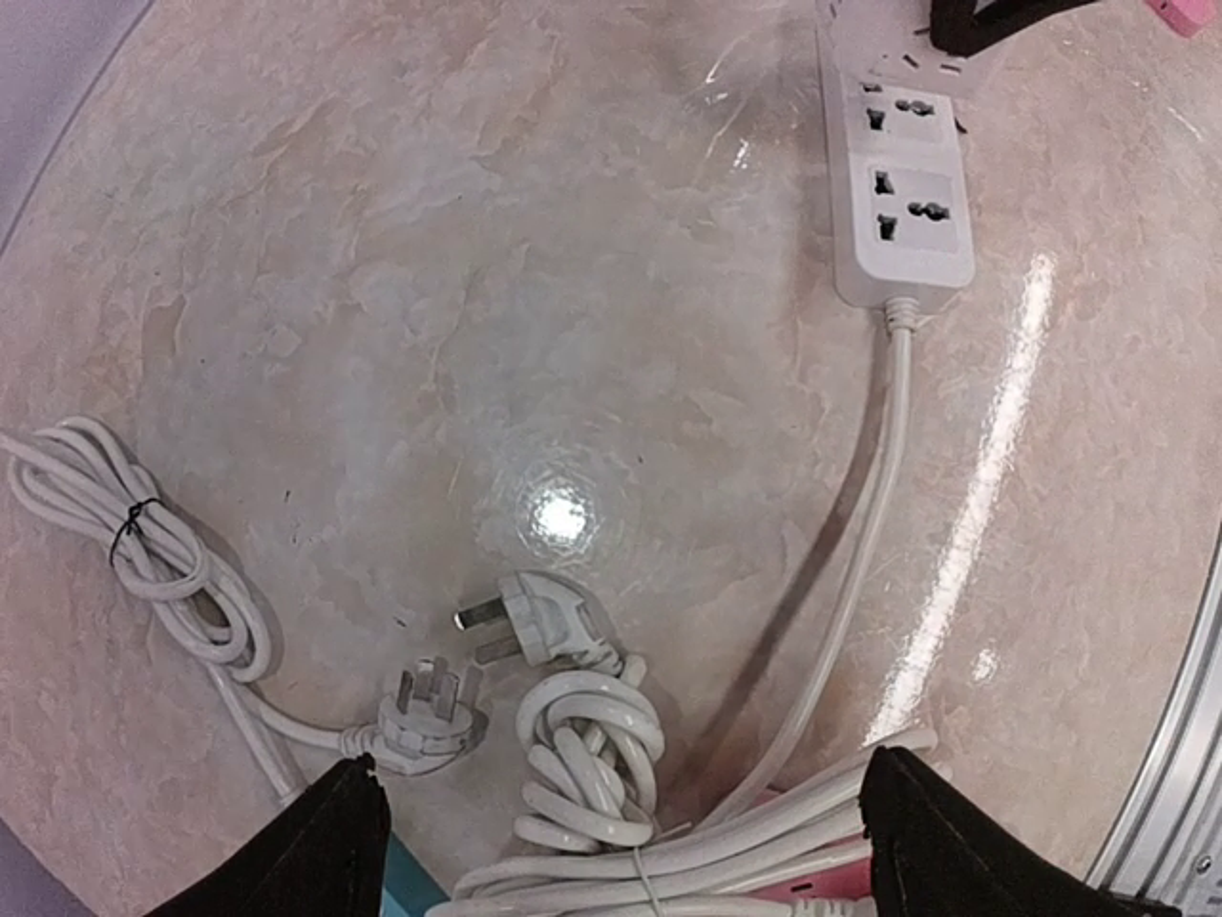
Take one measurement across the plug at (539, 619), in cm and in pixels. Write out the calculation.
Real size ≈ 3.3 cm
Edges: (536, 666), (543, 574)
Apparent size = √((543 − 536)² + (666 − 574)²) = 92 px
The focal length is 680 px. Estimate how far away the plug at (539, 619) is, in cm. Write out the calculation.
Depth = focal length × real size / apparent size = 680 × 3.3 / 92 = 24.4 cm
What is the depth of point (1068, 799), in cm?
22.1
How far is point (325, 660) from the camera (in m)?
0.253
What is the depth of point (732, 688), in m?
0.240
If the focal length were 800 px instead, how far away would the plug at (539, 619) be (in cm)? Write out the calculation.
Depth = focal length × real size / apparent size = 800 × 3.3 / 92 = 28.7 cm
